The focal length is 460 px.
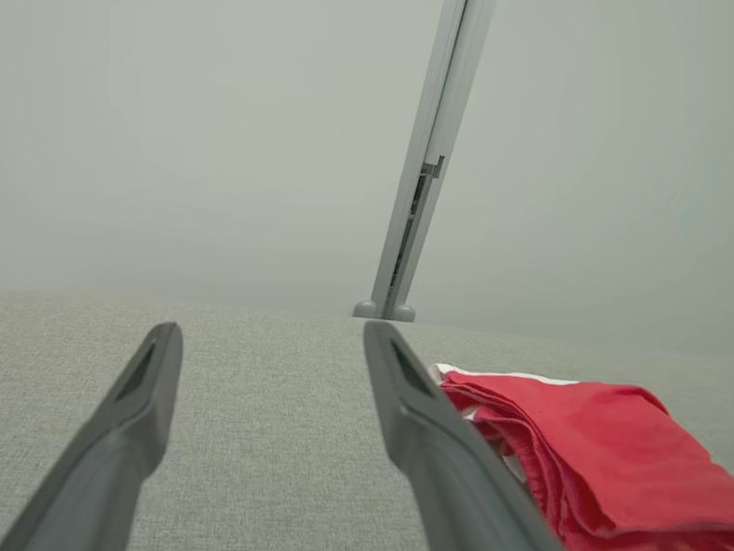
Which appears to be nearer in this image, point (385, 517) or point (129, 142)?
point (385, 517)

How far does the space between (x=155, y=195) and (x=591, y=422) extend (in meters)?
0.650

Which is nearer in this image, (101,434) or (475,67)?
(101,434)

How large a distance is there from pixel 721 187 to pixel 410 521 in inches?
36.50

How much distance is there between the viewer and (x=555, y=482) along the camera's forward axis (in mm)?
238

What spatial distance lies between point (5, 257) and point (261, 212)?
439mm

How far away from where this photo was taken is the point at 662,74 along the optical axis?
80.2 centimetres

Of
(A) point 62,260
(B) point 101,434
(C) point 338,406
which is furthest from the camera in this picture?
(A) point 62,260

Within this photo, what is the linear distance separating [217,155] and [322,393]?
495 mm

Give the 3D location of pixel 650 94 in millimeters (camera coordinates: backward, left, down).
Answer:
(-809, -442, -286)

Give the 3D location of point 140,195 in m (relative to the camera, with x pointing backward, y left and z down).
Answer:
(-0.683, 0.359, -0.129)

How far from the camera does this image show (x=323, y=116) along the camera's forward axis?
0.708 meters

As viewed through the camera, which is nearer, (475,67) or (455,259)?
(475,67)

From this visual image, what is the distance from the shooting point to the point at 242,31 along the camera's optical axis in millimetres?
641

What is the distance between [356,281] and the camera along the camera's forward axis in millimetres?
820

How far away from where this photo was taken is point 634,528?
21.4cm

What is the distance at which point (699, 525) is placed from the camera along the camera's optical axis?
22.6 centimetres

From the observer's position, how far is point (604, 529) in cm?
21.3

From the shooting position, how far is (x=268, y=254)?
0.765 m

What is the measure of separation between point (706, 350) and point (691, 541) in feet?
3.184

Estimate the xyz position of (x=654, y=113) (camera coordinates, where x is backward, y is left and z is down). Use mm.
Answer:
(-822, -456, -259)

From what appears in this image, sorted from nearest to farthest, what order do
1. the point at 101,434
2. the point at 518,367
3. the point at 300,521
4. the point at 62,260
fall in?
the point at 101,434, the point at 300,521, the point at 518,367, the point at 62,260

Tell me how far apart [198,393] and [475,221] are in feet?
2.065
